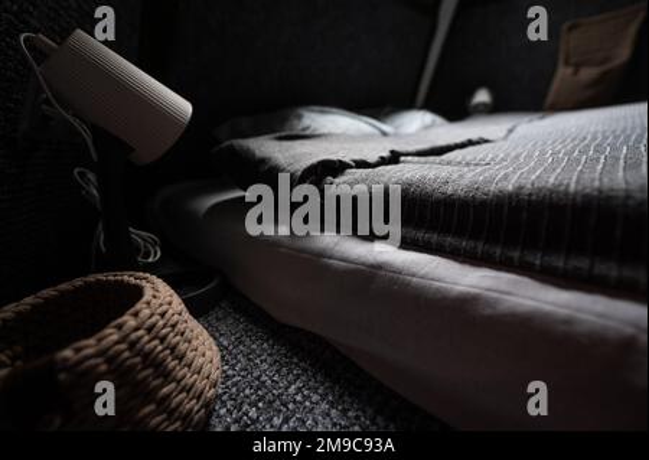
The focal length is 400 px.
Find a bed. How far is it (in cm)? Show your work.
Position in the image: (457, 268)
Endpoints: (159, 212), (643, 294)
Size in pixels = √((643 - 159)² + (294 - 212)²) = 491 px
Actual size ≈ 67.4 cm
Distance = focal length × actual size / size in pixels = 400 × 67.4 / 491 = 54.9 cm
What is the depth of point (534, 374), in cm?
46.0
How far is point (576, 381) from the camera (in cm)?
43.5
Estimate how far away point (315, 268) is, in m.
0.688
